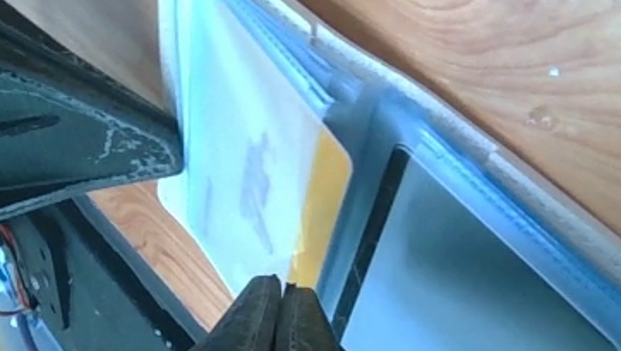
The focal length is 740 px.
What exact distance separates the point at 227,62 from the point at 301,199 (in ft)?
0.122

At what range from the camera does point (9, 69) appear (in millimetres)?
187

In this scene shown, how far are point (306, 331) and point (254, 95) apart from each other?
2.85 inches

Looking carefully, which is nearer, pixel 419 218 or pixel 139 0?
pixel 419 218

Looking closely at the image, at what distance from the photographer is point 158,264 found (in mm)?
275

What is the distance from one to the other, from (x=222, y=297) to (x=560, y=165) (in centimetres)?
14.7

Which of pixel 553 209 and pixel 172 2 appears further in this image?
pixel 172 2

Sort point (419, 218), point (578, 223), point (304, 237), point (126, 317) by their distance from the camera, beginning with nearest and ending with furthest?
point (578, 223) → point (419, 218) → point (304, 237) → point (126, 317)

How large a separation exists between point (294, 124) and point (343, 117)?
17mm

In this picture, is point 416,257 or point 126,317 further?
point 126,317

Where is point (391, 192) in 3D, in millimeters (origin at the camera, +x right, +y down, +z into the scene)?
(16, 3, 146)

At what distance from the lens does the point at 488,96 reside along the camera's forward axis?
0.415 feet

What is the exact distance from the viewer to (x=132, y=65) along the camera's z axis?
0.233m

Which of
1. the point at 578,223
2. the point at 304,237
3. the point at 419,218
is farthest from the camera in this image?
the point at 304,237

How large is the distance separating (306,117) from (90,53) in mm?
131

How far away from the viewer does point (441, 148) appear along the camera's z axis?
0.132m

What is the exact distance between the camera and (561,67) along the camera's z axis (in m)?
0.113

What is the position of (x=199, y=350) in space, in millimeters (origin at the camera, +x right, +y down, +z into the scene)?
(-16, 25, 104)

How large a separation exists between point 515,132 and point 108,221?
226 mm

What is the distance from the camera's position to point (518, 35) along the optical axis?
0.385 ft

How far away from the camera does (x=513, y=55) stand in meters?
0.119

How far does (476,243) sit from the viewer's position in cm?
13.4

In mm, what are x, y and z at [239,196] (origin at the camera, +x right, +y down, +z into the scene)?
(-19, 5, 193)
